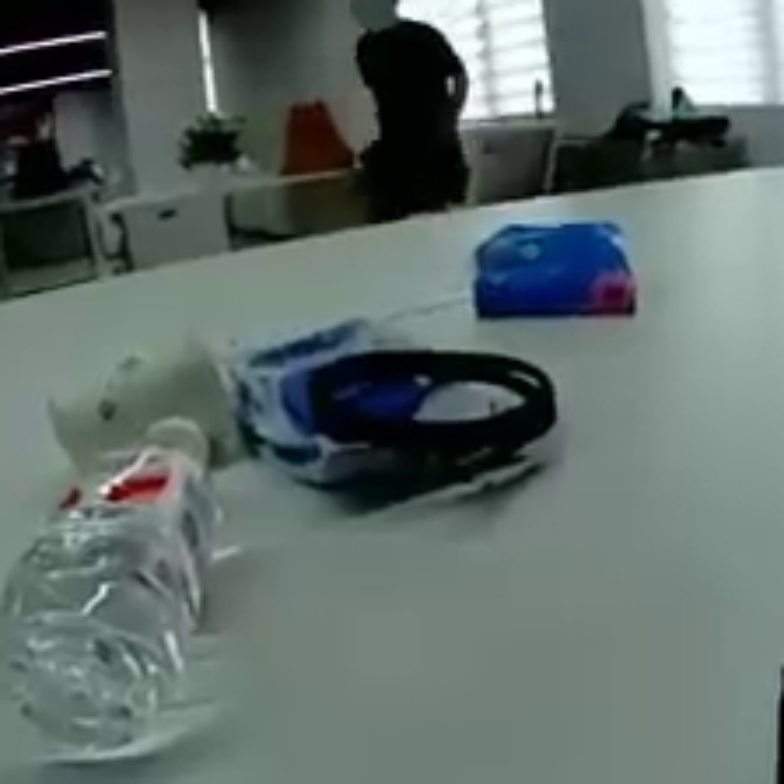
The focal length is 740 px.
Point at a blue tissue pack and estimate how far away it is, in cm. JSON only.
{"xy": [537, 264], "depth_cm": 61.5}
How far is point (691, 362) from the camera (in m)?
0.463
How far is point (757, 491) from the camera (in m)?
0.294
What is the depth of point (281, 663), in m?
0.230
